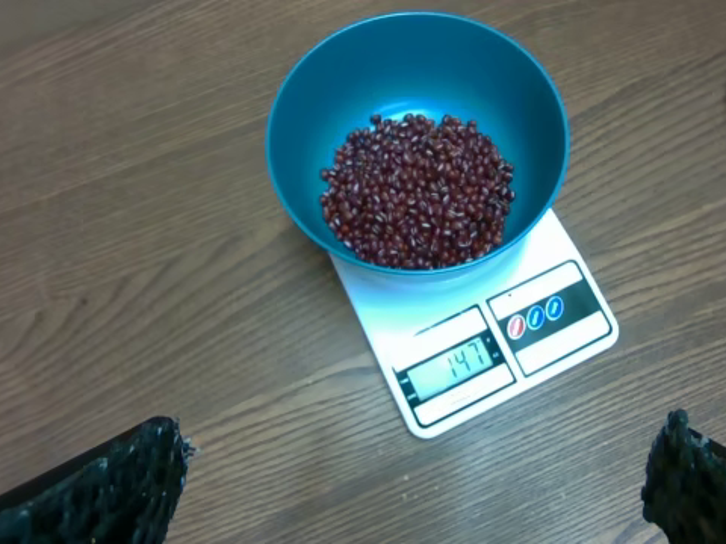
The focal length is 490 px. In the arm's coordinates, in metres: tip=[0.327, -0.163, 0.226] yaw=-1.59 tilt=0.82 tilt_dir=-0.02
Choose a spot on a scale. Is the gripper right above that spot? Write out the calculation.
Scale: pixel (480, 331)
Spot straight below the gripper: (421, 454)
Gap right in the image ≈ 0.038 m
Gap up in the image ≈ 0.076 m
Image right, in the arm's axes = (cos(yaw), sin(yaw)) = (cos(-1.59), sin(-1.59)) = (-0.019, -1.000)
Image up, in the arm's axes = (-sin(yaw), cos(yaw)) = (1.000, -0.019)
Move = gap right * image right + gap up * image up = 0.038 * (-0.019, -1.000) + 0.076 * (1.000, -0.019) = (0.075, -0.039) m
Goal = tip + move = (0.327, -0.163) + (0.075, -0.039) = (0.402, -0.202) m
Distance to move = sqrt(0.075^2 + (-0.039)^2) = 0.085 m
Lined up (within 0.02 m)? 0.085 >= 0.02, so no
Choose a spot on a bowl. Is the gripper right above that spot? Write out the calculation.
Bowl: pixel (430, 65)
Spot straight below the gripper: (421, 454)
Gap right in the image ≈ 0.003 m
Gap up in the image ≈ 0.243 m
Image right, in the arm's axes = (cos(yaw), sin(yaw)) = (cos(-1.59), sin(-1.59)) = (-0.019, -1.000)
Image up, in the arm's axes = (-sin(yaw), cos(yaw)) = (1.000, -0.019)
Move = gap right * image right + gap up * image up = 0.003 * (-0.019, -1.000) + 0.243 * (1.000, -0.019) = (0.243, -0.008) m
Goal = tip + move = (0.327, -0.163) + (0.243, -0.008) = (0.570, -0.171) m
Distance to move = sqrt(0.243^2 + (-0.008)^2) = 0.243 m
Lined up (within 0.02 m)? 0.243 >= 0.02, so no
